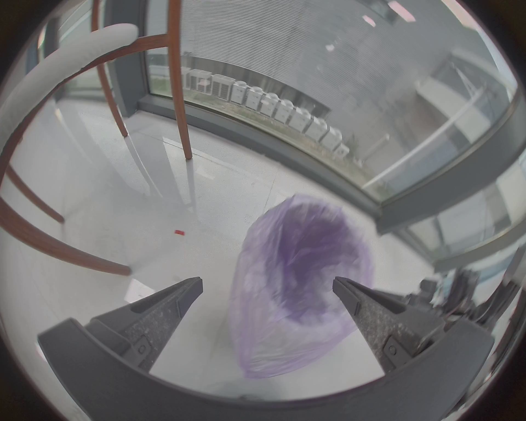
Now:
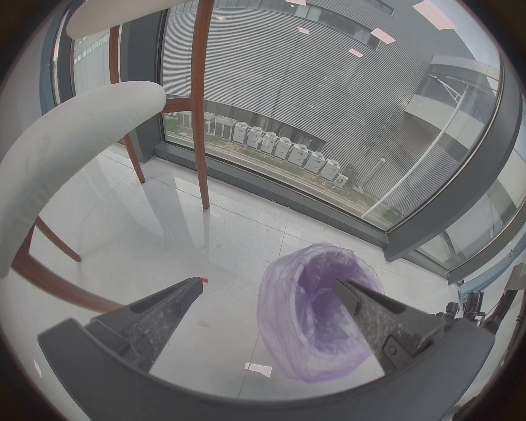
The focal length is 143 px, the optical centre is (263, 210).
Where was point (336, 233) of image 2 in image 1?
[328, 195]
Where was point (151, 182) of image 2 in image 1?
[135, 136]
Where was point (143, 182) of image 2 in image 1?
[126, 136]
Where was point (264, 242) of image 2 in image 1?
[249, 196]
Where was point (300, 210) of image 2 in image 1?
[291, 166]
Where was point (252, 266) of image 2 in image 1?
[234, 219]
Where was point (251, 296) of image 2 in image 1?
[230, 251]
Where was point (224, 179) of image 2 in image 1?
[211, 130]
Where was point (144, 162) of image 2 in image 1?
[128, 116]
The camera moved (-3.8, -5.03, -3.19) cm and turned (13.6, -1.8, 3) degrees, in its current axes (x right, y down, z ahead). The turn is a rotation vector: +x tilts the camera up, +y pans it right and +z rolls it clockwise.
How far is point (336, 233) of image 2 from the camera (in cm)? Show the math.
Match in image 1: (328, 195)
Lens distortion: too large to triangulate
Depth ≈ 65.4 cm
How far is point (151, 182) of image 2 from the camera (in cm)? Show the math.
Match in image 1: (135, 136)
Lens distortion: too large to triangulate
Depth ≈ 53.7 cm
